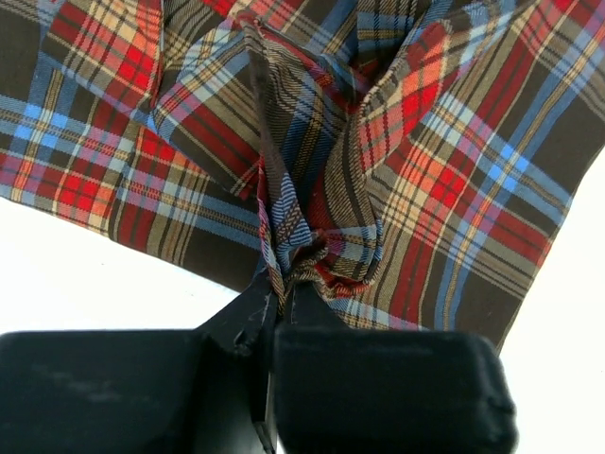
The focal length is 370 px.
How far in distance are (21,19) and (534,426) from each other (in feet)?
1.362

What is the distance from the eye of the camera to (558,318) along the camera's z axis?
0.874 feet

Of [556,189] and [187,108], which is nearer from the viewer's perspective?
[187,108]

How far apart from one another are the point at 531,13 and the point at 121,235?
26.3 centimetres

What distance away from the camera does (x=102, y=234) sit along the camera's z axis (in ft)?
0.692

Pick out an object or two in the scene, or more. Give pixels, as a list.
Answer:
- cloth [378, 161]

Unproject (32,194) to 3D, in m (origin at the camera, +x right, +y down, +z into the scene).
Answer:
(-0.150, -0.020, 0.205)

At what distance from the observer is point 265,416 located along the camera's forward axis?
0.262 ft

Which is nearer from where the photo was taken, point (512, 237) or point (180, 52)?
point (180, 52)

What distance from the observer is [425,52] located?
165 mm

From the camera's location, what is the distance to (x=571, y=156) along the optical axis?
225 millimetres

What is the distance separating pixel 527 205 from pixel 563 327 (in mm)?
110

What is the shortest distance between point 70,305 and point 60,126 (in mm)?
107

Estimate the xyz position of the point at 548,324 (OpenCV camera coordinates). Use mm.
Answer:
(178, 68, 266)

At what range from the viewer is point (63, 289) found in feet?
0.735

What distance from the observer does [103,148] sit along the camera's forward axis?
0.209 metres

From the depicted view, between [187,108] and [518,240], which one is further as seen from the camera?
[518,240]

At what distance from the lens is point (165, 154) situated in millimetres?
213
